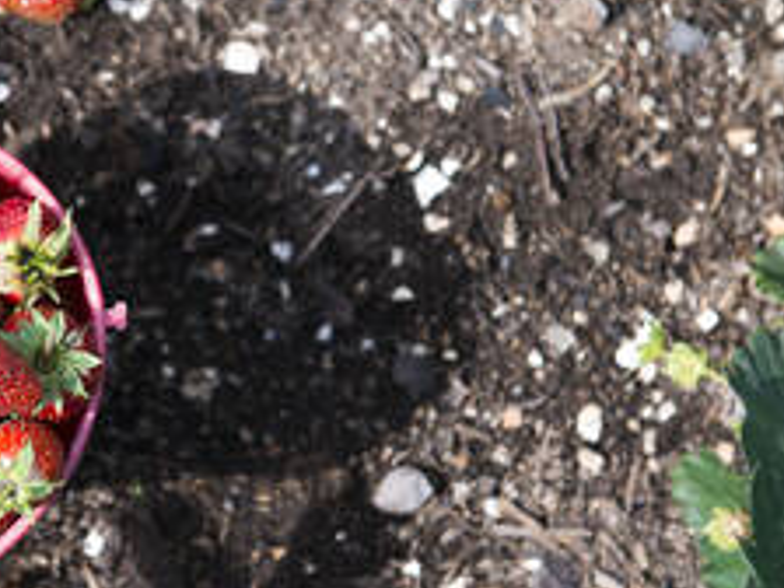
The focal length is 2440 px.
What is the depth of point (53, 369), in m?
0.676
